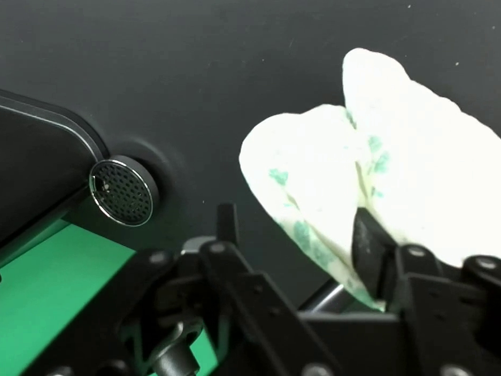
How far is the small round drip tray from where the picture was taken (cm)? Answer: Looks like 46.2 cm.
how wide would u say the small round drip tray is
Report lengths in cm. Answer: Close to 8.9 cm.
